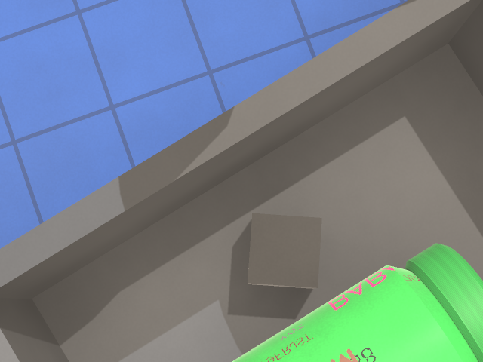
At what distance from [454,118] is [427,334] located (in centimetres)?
10.1

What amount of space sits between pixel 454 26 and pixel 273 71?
72mm

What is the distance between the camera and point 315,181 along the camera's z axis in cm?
38.6

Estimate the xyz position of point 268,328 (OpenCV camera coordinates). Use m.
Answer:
(0.010, 0.053, 0.380)

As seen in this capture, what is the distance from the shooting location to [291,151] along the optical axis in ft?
1.269

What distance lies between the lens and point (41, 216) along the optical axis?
38.8 cm

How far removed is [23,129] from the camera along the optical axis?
391 millimetres

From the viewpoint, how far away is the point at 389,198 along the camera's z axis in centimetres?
38.5

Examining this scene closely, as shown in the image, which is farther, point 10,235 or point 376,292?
point 10,235

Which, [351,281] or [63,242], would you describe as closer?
[63,242]

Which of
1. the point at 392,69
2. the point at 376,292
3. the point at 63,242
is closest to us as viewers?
the point at 63,242

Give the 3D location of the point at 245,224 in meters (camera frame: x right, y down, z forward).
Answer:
(0.002, 0.016, 0.384)

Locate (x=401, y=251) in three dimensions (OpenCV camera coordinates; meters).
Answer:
(0.058, 0.026, 0.383)

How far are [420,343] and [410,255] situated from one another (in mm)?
68

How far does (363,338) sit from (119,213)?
0.084m

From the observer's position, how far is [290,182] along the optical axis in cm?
38.6

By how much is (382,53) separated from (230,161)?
0.063m

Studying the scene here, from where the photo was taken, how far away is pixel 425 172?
386mm

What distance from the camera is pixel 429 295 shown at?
329 millimetres

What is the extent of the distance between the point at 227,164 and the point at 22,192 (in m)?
0.087

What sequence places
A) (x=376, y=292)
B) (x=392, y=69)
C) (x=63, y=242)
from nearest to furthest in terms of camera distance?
1. (x=63, y=242)
2. (x=376, y=292)
3. (x=392, y=69)

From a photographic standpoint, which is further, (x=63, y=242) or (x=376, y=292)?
(x=376, y=292)

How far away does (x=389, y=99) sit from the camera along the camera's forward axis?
38.9 cm
